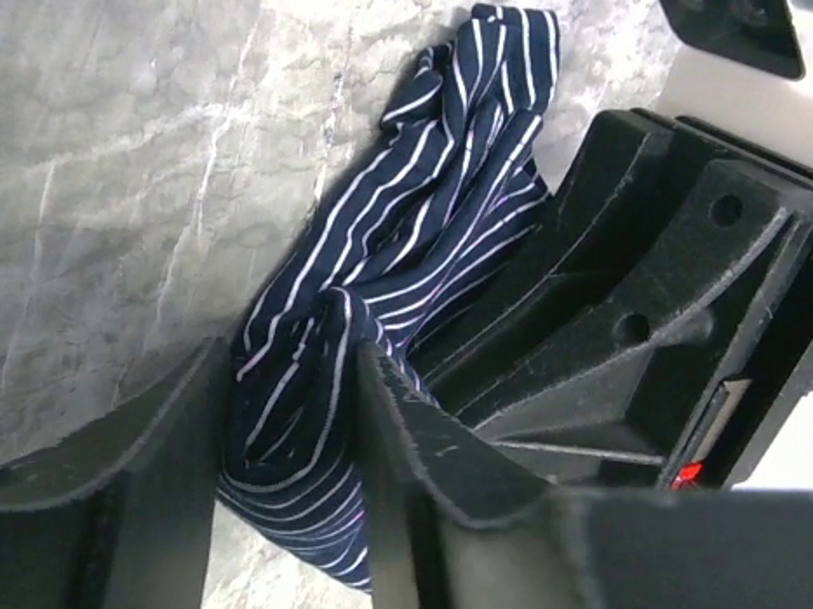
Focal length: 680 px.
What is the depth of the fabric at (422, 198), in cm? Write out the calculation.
Physical size ≈ 14.3 cm
Endpoints: (268, 536), (509, 9)
Size in the image = √((509 - 268)² + (536 - 9)²) = 579 px
Distance from the camera = focal length · physical size / size in the image = 680 · 14.3 / 579 = 16.8 cm
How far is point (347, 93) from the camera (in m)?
0.159
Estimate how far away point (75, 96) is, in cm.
11.3
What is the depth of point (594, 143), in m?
0.184
